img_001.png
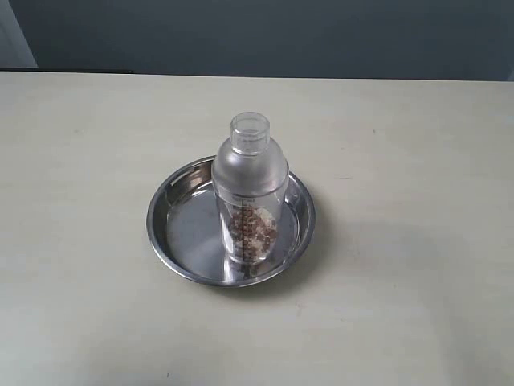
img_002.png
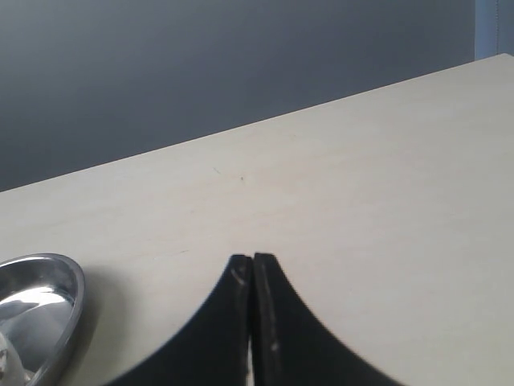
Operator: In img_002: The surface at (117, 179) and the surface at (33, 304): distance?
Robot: 0.238 metres
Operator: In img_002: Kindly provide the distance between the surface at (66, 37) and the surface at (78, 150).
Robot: 0.275 metres
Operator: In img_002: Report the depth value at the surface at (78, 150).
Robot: 0.949 metres
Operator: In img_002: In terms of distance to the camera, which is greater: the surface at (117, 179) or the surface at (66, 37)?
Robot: The surface at (66, 37)
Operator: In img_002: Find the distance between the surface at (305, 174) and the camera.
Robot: 0.469 metres
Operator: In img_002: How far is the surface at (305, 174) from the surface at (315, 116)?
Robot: 0.151 metres
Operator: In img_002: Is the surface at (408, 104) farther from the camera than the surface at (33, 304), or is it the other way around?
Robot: The surface at (408, 104)
